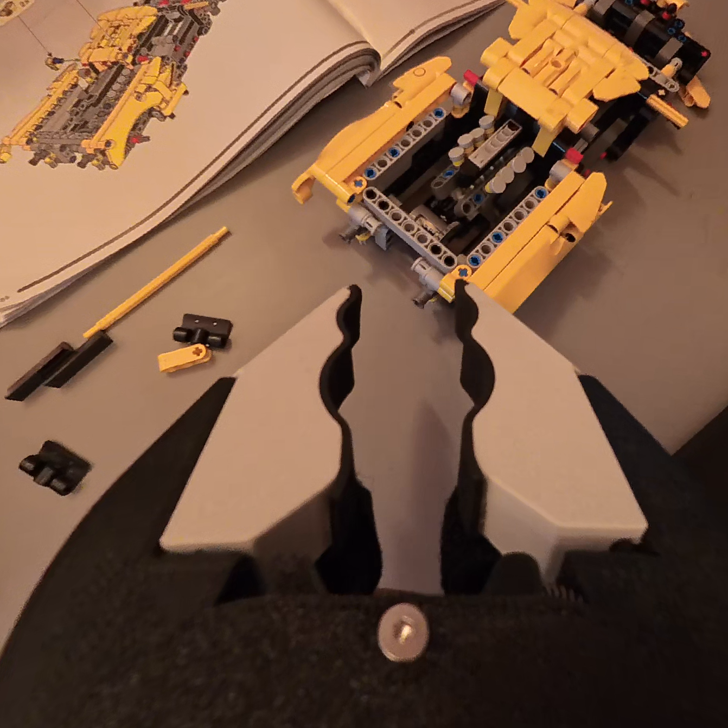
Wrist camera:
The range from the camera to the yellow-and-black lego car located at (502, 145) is 0.19 m.
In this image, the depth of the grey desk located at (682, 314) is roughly 0.22 m.
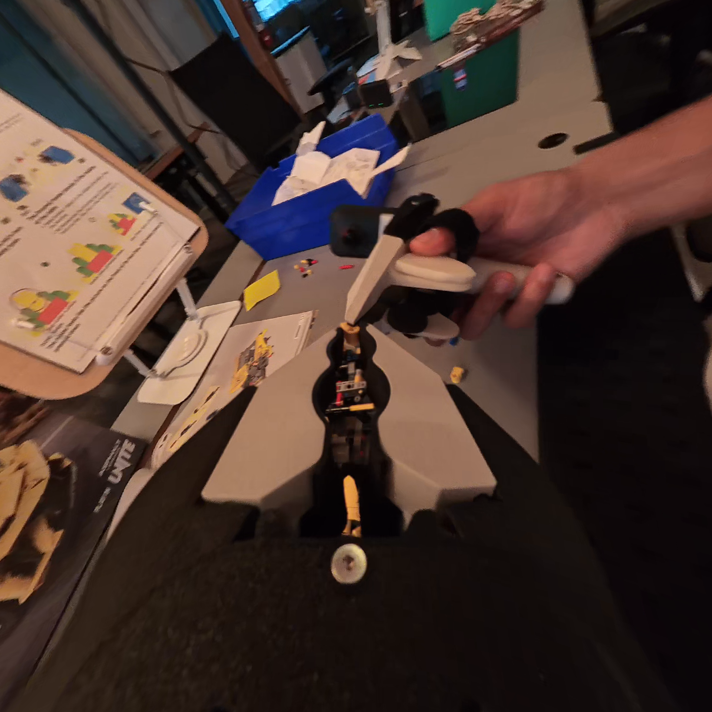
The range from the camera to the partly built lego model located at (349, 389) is 0.31 m.
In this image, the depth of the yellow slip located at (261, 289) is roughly 0.58 m.
